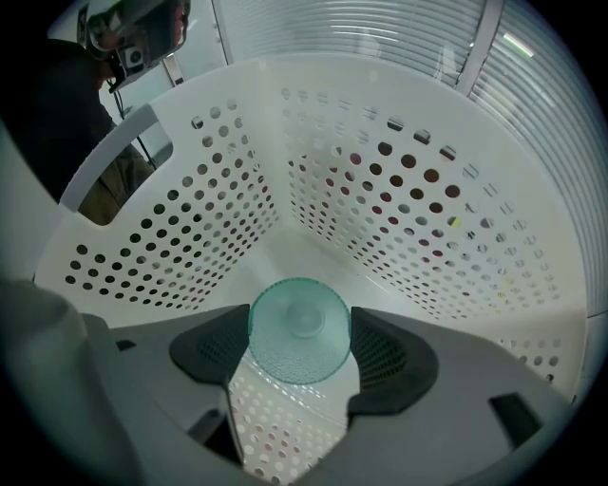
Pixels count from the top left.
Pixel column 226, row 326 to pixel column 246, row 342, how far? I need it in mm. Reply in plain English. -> Taking depth into account, pixel column 226, row 326 and pixel column 246, row 342 are 22 millimetres apart.
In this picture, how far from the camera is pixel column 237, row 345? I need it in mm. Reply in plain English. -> The z-distance from the camera to pixel column 237, row 345 is 73 millimetres.
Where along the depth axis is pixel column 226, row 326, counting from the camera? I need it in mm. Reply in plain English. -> Pixel column 226, row 326 appears at a camera distance of 69 millimetres.
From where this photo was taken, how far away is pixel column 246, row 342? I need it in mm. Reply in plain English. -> Pixel column 246, row 342 appears at a camera distance of 80 millimetres.
